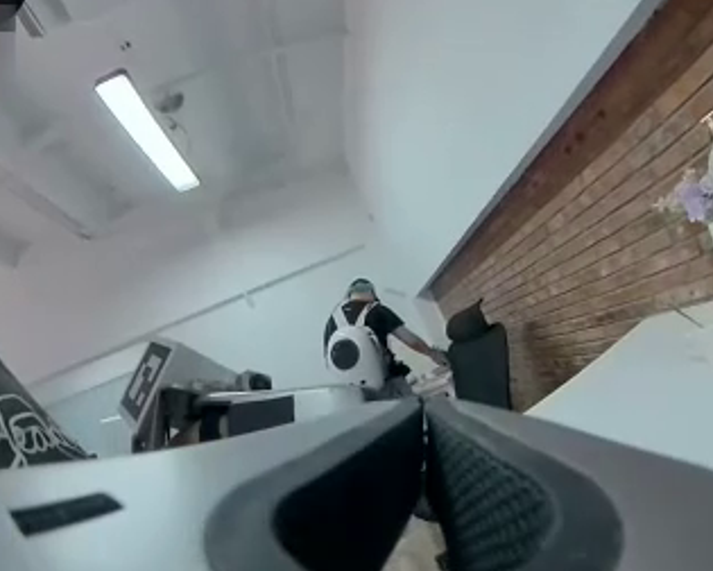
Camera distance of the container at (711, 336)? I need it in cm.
It's about 48.3 centimeters away.

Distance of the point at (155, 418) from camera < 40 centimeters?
yes

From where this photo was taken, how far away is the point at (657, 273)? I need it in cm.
78.9 centimeters from the camera.

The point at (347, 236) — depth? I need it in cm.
I'd estimate 354.9 centimeters.

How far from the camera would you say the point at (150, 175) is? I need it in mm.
3078 millimeters, roughly.

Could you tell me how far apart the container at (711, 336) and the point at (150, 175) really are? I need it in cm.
I'd say 395.2 centimeters.

